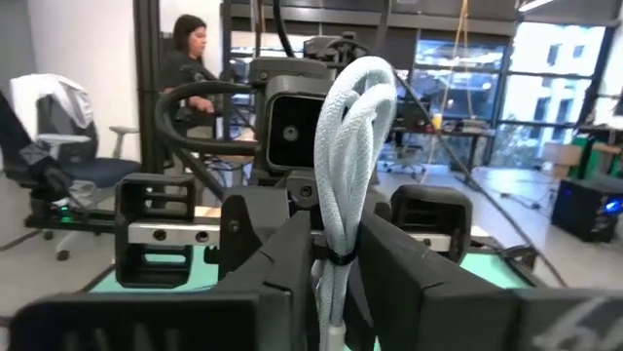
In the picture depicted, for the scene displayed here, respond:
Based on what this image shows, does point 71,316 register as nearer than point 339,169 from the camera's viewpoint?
Yes

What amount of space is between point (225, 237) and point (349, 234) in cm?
6.6

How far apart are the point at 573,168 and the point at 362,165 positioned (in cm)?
448.0

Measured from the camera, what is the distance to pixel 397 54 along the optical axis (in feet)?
12.894

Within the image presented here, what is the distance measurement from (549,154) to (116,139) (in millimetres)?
4920

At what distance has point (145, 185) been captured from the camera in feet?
0.501

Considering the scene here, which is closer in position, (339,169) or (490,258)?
(339,169)

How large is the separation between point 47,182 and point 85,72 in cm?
305.0

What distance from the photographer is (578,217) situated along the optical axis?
2.762 metres

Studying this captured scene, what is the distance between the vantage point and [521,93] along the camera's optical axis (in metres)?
4.154

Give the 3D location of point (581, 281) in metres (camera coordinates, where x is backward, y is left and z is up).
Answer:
(-2.069, -1.804, -0.722)

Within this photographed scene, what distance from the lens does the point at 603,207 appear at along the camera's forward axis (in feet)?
8.564

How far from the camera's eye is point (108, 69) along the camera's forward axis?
118.97 inches

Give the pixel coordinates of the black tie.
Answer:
(339, 261)

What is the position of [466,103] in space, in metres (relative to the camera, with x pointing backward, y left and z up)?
(-4.131, -2.066, 0.898)

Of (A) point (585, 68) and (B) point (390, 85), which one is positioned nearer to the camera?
(B) point (390, 85)

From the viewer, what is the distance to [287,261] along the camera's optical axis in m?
0.069

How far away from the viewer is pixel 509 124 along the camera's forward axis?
423.8 cm
